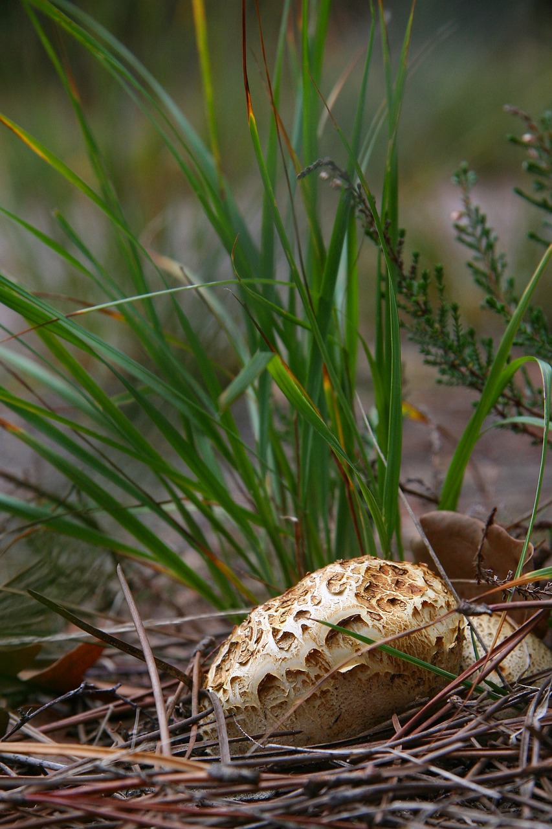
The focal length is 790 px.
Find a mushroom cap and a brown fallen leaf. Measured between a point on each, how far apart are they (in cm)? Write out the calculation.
Mushroom cap: at (319, 648), depth ≈ 21.3 cm
Brown fallen leaf: at (465, 553), depth ≈ 26.6 cm
Gap in the image plane ≈ 5.4 cm
Depth gap = 26.6 - 21.3 = 5.3 cm
Total distance = √(gap in the image plane² + depth gap²) = √(5.4² + 5.3²) = 7.6 cm
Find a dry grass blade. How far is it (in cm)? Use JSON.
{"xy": [148, 662], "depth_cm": 22.4}
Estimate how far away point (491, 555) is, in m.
0.263
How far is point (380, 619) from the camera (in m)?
0.212
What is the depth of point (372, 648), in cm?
20.7
